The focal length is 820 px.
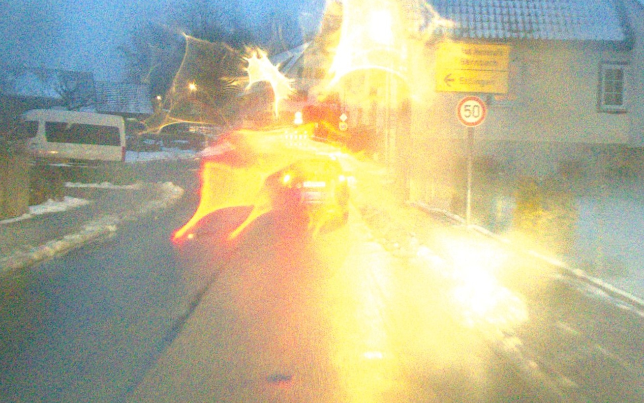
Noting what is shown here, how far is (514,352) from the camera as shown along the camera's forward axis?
6.87 m

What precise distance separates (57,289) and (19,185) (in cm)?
756

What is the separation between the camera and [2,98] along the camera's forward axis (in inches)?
647

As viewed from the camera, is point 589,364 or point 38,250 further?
point 38,250

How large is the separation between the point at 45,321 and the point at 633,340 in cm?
514

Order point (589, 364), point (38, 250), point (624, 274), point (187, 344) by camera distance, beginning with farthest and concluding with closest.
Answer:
point (38, 250), point (624, 274), point (187, 344), point (589, 364)

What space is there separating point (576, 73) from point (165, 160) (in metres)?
36.7

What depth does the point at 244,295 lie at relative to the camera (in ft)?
30.4

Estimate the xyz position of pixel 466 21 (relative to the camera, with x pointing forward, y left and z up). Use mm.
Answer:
(16087, -2857, 3386)

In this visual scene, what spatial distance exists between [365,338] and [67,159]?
79.9 feet

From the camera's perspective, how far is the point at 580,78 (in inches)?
947

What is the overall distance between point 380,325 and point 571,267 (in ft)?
13.0

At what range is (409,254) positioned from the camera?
13.2 m

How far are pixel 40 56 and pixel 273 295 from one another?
33.1ft

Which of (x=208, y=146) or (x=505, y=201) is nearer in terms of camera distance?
(x=505, y=201)

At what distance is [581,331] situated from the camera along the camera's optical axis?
7.11 metres

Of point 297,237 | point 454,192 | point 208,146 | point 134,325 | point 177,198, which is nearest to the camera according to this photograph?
point 134,325

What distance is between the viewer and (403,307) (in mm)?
8602

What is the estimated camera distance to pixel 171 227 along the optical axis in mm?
16667

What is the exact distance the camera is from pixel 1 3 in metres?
63.0

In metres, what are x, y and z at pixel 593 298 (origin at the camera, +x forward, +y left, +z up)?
(8.58, -2.83, -0.96)

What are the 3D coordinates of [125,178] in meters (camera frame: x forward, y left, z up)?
(28.09, 6.70, 0.74)
